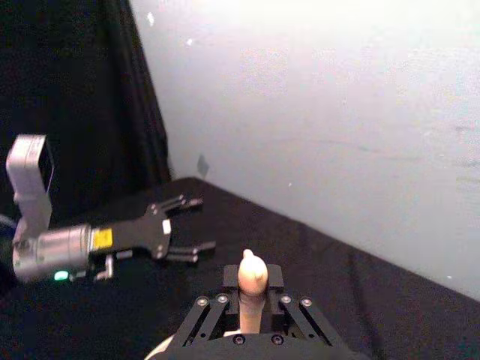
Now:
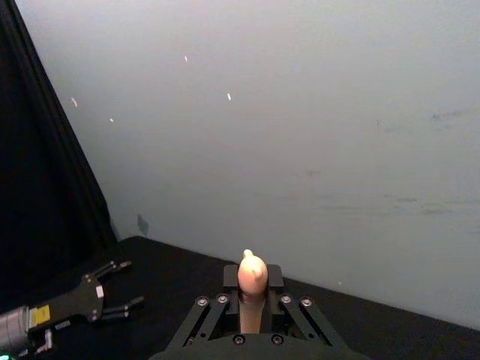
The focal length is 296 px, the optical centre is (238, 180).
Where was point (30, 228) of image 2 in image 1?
[91, 149]
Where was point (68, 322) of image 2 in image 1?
[130, 253]
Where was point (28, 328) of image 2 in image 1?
[89, 250]
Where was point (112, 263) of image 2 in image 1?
[180, 198]
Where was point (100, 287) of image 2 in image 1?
[167, 222]
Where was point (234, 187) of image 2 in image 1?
[330, 137]
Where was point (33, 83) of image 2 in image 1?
out of view
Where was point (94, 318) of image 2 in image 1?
[159, 255]
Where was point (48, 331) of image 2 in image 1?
[109, 258]
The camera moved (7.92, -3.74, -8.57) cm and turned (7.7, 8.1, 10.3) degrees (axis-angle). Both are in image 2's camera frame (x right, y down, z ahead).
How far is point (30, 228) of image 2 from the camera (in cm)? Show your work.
Match in image 1: (91, 149)
Lens distortion: small
Corrected for the turn = (91, 149) rotated by (-7.7, -8.1, -10.3) degrees = (35, 221)
Disparity in y = 221 − 228 = -7 px, too small to triangulate
Depth ≈ 90.7 cm
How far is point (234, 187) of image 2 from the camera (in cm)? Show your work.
Match in image 1: (330, 137)
Lens distortion: small
Corrected for the turn = (330, 137) rotated by (-7.7, -8.1, -10.3) degrees = (280, 166)
Disparity in x = 280 − 234 = 46 px
Pixels from centre = 280 − 238 = 42 px
Depth = (focal length × move right − pixels from centre × move ahead) / disparity = (296 × 7.92 − 42 × (-8.57)) / 46 = (2344.32 − (-359.94)) / 46 = 2704.26 / 46 = 58.8 cm
